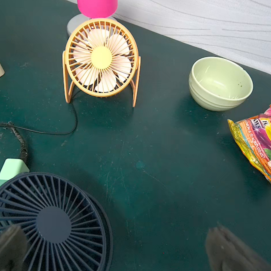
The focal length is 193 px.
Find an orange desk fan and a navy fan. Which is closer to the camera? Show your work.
Orange desk fan: pixel (101, 56), depth: about 35.5 cm
Navy fan: pixel (52, 226), depth: about 19.3 cm
Depths: 19.3 < 35.5
Answer: navy fan
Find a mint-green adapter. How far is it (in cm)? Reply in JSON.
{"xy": [9, 169], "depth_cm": 28.1}
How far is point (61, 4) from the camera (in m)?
0.656
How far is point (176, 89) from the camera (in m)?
0.455
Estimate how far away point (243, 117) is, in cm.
41.6
